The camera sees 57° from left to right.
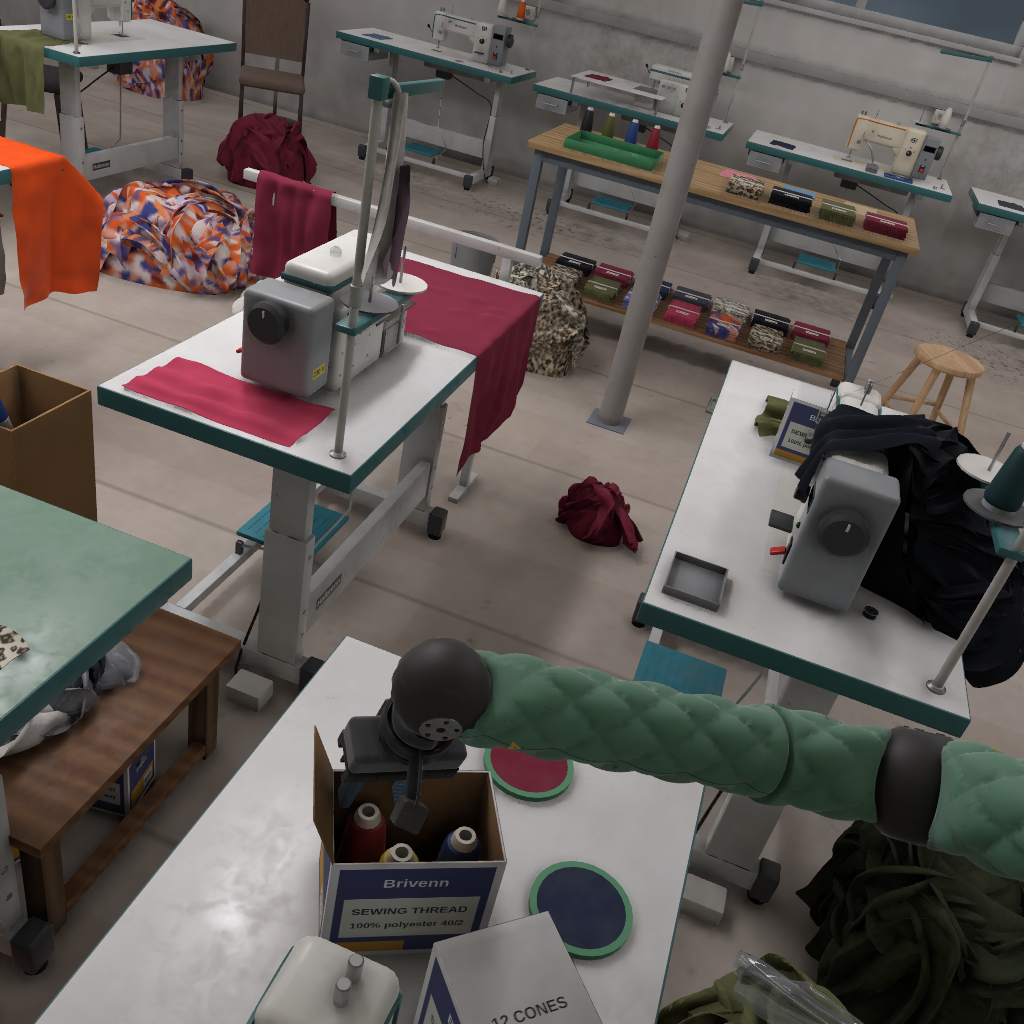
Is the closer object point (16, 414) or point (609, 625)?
point (16, 414)

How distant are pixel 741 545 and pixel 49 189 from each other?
8.022 feet

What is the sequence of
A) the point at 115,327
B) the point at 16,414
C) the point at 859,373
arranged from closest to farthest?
the point at 16,414 < the point at 115,327 < the point at 859,373

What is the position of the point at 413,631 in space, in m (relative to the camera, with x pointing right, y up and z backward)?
(-0.268, -0.325, -2.582)

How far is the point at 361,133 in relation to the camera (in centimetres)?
727.1

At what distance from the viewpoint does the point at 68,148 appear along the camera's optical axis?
14.996ft

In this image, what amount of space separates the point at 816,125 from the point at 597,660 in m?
5.05

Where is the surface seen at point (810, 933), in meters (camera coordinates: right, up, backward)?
(0.636, -0.898, -2.021)

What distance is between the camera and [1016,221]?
558.4 centimetres

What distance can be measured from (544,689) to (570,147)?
3.74m

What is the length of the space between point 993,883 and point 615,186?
18.580 ft

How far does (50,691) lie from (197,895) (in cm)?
38.1

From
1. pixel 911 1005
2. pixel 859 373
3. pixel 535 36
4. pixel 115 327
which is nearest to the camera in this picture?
pixel 911 1005

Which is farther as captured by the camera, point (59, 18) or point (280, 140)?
point (280, 140)

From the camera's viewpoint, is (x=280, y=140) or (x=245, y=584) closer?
(x=245, y=584)

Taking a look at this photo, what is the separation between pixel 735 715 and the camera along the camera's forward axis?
0.90m

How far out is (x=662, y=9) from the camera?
6266 millimetres

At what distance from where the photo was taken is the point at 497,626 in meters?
2.67

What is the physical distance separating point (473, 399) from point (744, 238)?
5.00m

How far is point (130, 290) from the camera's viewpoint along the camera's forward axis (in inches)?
160.00

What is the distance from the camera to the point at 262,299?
6.012 ft

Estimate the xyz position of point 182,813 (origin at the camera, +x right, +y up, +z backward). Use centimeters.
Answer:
(-68.3, -62.5, -196.6)

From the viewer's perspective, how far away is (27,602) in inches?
51.77
